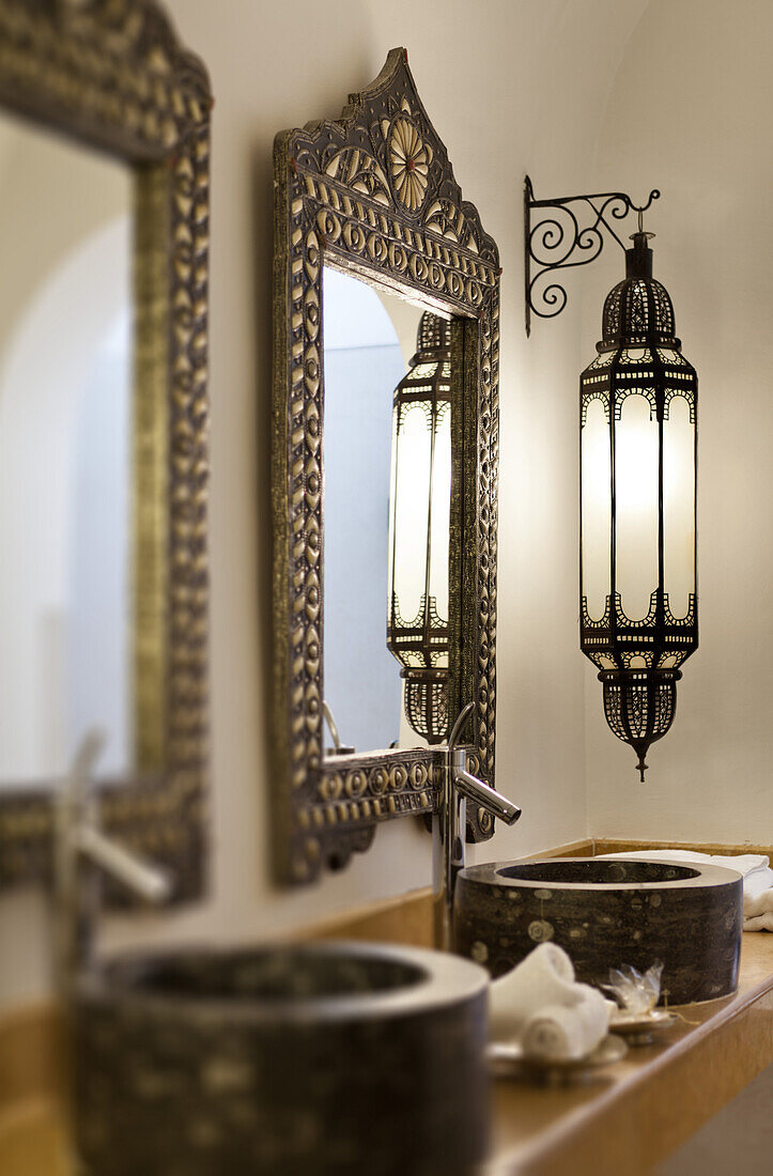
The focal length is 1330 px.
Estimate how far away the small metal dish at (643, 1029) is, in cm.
116.7
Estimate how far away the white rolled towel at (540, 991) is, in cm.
108.2
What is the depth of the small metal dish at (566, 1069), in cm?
104.7
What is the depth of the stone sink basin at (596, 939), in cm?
130.2
